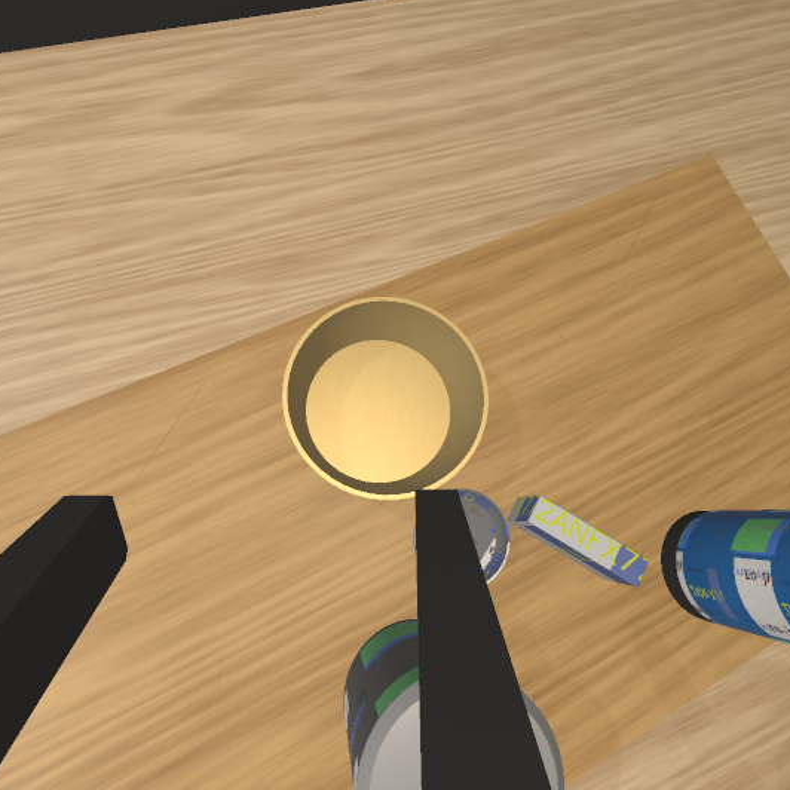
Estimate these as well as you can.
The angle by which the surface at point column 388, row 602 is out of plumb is 90 degrees.
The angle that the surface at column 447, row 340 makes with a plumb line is 9 degrees.
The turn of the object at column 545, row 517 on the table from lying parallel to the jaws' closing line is 31 degrees.
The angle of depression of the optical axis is 76 degrees.
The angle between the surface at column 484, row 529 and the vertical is 89 degrees.
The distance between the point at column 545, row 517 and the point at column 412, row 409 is 9 cm.
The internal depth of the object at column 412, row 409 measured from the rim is 4 cm.
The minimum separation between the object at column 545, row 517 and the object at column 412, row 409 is 5 cm.
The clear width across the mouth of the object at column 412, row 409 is 10 cm.
